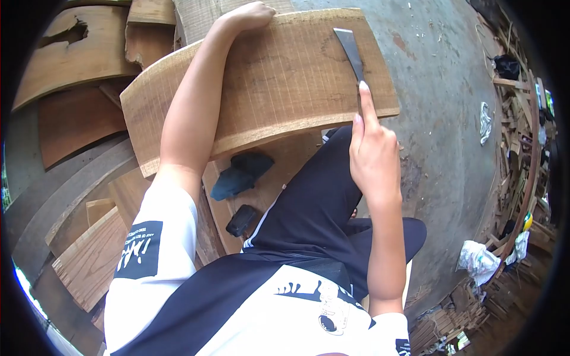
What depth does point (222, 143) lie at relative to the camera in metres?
0.288

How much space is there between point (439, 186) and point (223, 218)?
1323 mm

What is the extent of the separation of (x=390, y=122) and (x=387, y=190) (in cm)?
77.0

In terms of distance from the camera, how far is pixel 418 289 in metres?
1.366

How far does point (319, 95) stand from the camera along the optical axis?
0.275 metres

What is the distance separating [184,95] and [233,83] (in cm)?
8.9

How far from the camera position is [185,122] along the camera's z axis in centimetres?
20.6

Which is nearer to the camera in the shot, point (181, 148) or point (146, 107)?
point (181, 148)

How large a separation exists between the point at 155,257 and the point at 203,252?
536 mm

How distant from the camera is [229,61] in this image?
24.4cm

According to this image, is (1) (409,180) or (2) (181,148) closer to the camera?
(2) (181,148)

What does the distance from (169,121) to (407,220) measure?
25.37 inches

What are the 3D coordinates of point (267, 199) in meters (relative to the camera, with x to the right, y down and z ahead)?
(-0.044, 0.052, 0.533)

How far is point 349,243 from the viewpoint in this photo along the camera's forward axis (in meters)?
0.451

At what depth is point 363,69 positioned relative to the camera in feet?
0.857

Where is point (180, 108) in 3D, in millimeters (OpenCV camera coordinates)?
(-134, -96, 199)

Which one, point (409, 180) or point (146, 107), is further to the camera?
point (409, 180)

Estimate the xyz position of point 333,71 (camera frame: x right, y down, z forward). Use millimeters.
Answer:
(85, -187, 261)

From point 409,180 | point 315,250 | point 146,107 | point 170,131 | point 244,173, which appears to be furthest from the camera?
point 409,180

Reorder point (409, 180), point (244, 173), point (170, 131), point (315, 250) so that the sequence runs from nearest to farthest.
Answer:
1. point (170, 131)
2. point (315, 250)
3. point (244, 173)
4. point (409, 180)

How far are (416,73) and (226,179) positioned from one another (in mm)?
1099

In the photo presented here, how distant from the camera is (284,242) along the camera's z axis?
1.304ft

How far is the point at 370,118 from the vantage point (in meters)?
0.221
